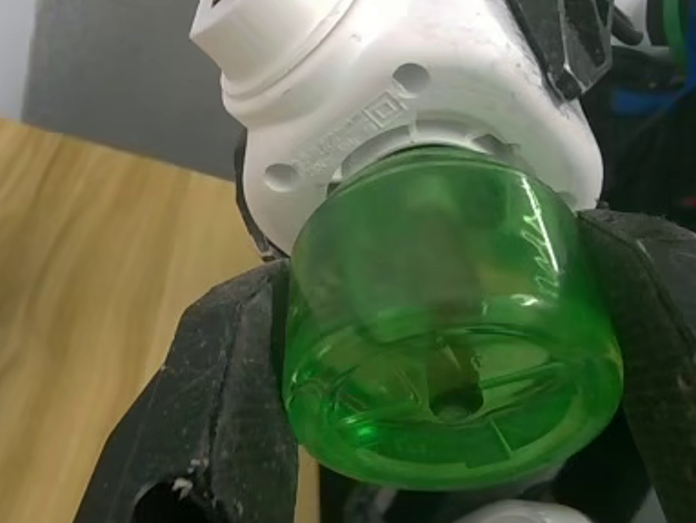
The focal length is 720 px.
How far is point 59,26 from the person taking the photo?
60.0cm

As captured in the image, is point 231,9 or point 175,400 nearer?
point 175,400

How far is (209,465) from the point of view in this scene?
0.211ft

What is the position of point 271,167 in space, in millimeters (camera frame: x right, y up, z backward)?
(-12, 15, -113)

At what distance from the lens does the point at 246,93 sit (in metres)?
0.104

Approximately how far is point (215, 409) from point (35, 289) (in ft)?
1.123

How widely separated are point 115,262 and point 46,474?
14.4 cm

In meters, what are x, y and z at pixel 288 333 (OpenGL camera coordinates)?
(-0.007, -0.009, -0.092)

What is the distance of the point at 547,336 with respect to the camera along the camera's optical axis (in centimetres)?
8.2

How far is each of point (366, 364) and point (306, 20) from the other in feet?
0.161

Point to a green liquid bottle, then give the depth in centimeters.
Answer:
(453,331), 8.1 centimeters

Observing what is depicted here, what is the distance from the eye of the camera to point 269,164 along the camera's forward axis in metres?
0.110

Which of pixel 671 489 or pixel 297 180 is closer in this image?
pixel 671 489

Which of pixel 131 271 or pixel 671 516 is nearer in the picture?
pixel 671 516

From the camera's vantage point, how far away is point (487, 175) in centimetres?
9.4

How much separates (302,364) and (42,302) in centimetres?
32.5

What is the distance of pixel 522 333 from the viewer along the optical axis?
0.266ft

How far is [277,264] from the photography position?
104 mm
